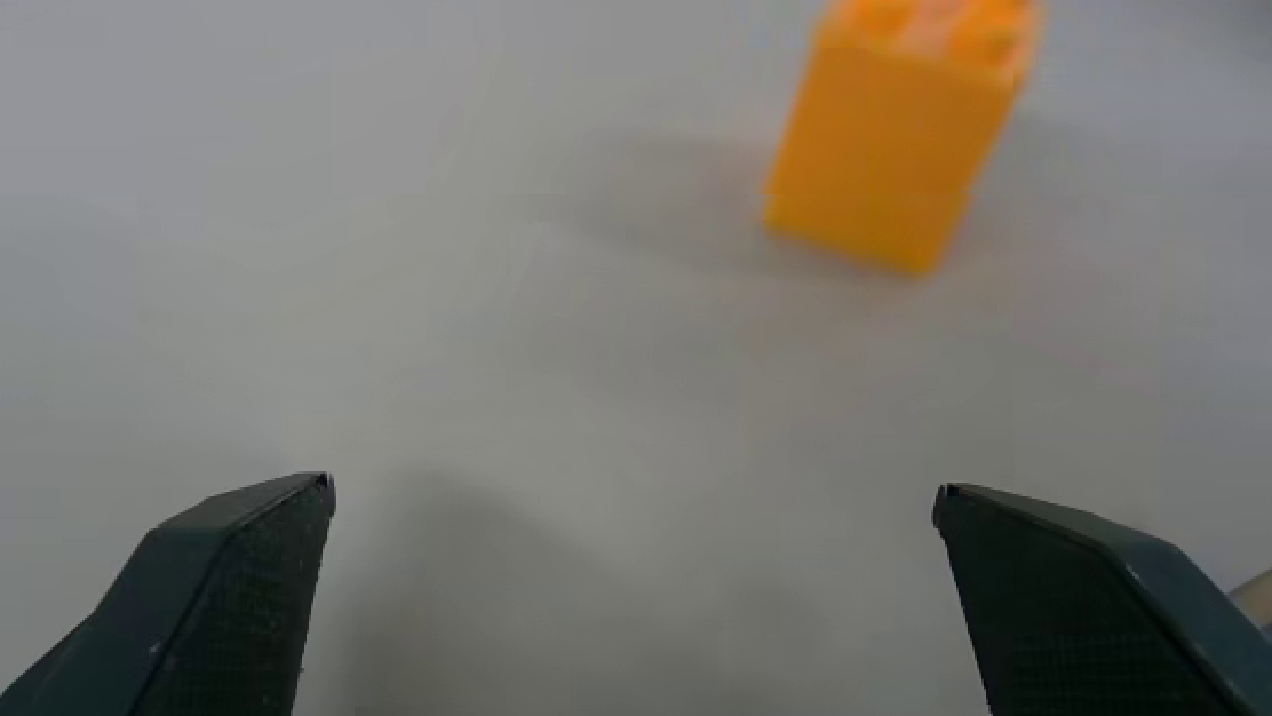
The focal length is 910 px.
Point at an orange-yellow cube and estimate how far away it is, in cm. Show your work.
Position in the image: (900, 106)
Opposite edges: (806, 70), (999, 134)
Span in pixels = sqrt((999 - 806)^2 + (134 - 70)^2) = 203 px
True span: about 3.2 cm
Distance = focal length * true span / span in pixels = 910 * 3.2 / 203 = 14.3 cm
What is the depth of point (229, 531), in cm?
7.4
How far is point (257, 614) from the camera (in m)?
0.077
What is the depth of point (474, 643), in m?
0.107
